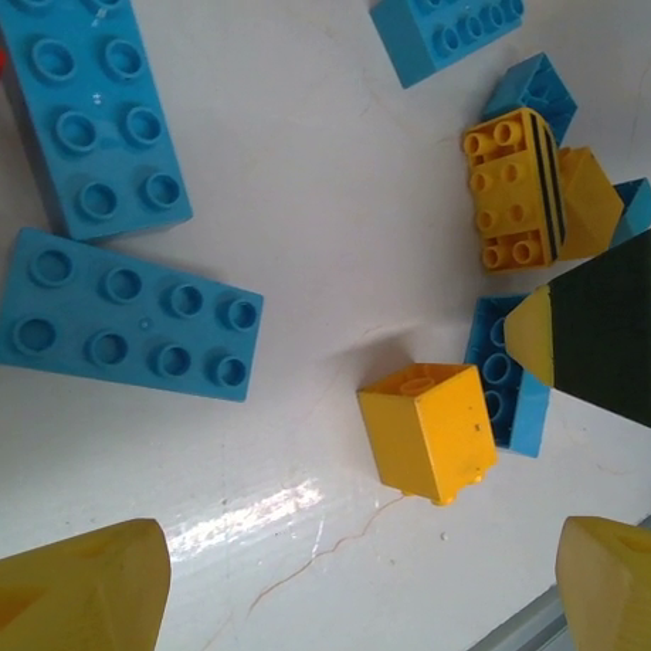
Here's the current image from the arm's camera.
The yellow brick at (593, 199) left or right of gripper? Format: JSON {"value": "right"}
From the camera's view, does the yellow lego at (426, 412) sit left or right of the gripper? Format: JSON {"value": "right"}
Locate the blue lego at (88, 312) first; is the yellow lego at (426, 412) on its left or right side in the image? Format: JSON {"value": "right"}
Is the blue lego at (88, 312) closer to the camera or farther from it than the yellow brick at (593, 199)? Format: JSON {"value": "closer"}
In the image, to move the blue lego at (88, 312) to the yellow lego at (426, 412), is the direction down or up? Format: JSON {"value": "down"}
